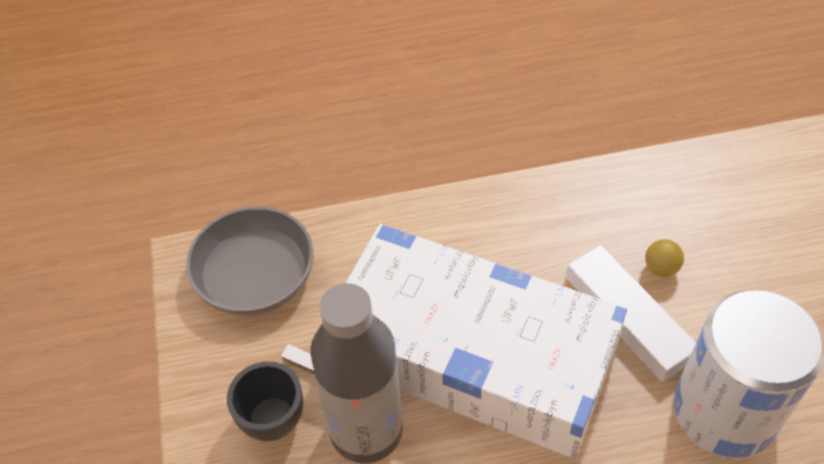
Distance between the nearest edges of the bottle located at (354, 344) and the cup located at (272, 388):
1.7 centimetres
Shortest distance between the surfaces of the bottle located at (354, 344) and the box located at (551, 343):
1.0 centimetres
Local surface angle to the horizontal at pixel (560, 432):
90 degrees
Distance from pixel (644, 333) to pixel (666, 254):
6.9 centimetres
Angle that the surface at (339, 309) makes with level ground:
0 degrees
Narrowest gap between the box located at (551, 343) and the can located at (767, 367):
5.0 centimetres
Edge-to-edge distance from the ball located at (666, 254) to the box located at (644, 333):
2.0 centimetres
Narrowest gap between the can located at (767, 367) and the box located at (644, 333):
0.6 centimetres
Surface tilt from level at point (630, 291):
0 degrees
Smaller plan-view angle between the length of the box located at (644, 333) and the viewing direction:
31 degrees
